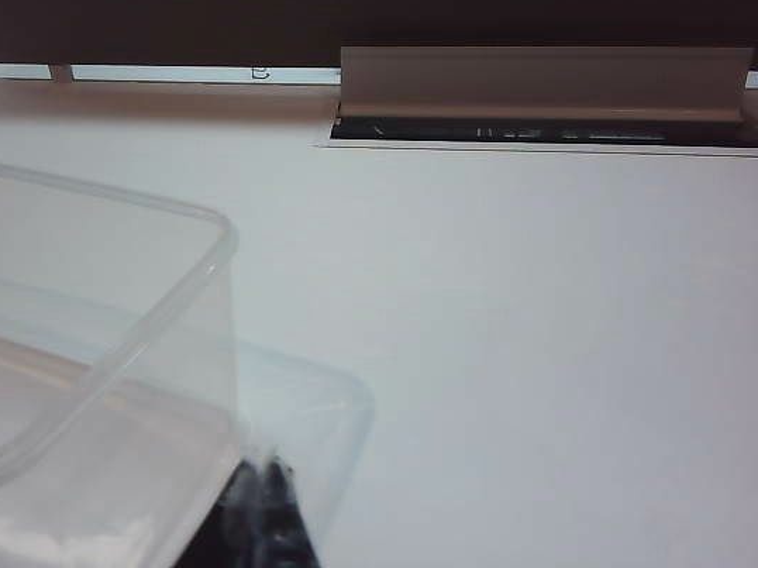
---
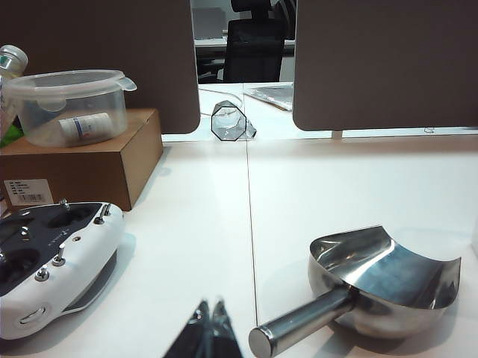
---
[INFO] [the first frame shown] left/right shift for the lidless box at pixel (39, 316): Left by 15 centimeters.
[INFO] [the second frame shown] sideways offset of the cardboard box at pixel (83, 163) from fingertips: Left by 20 centimeters.
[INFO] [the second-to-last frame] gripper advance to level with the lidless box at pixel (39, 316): 23 centimeters.
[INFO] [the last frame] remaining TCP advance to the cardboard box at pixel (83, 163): 24 centimeters.
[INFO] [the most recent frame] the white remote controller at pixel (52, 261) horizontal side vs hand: Left.
